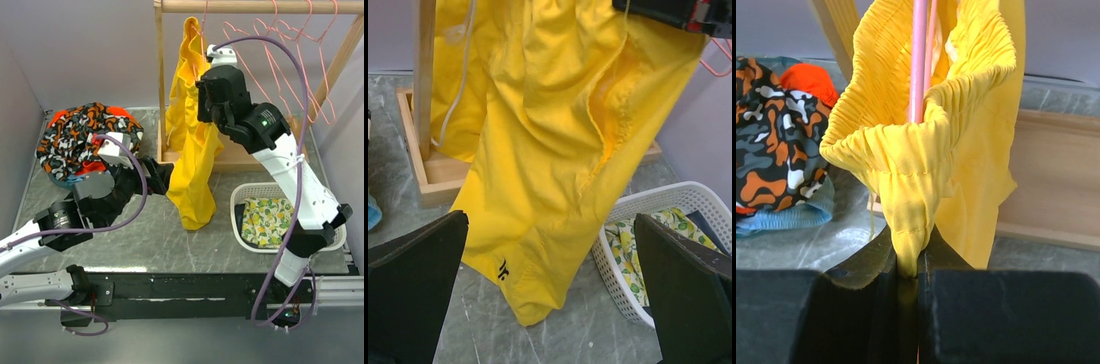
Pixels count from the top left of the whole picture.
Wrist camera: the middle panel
Q: How far does the arm still need to advance before the fingertips are even with the shorts at (541, 151) in cm? A rough figure will do.
A: 17
Q: The shorts at (541, 151) is on the left or the right of the end effector?
A: left
